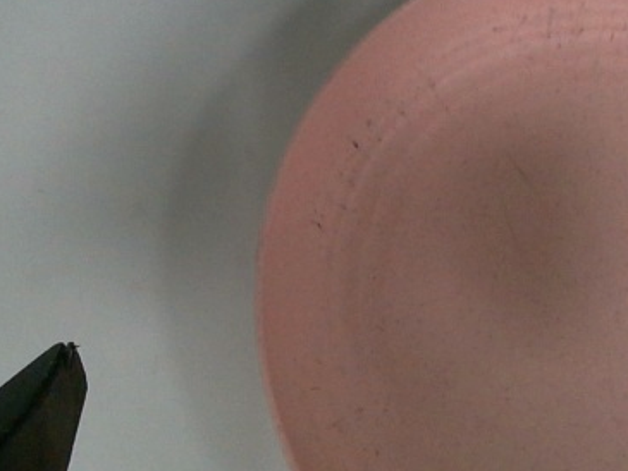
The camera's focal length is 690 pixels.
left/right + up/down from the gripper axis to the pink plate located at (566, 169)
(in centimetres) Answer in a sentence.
To line the gripper up with the pink plate located at (566, 169) in its own frame, it should move 8.6 centimetres right and 3.5 centimetres down.

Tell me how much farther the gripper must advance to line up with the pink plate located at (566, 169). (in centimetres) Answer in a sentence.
The gripper's remaining advance to be level with the pink plate located at (566, 169) is 12.7 centimetres.

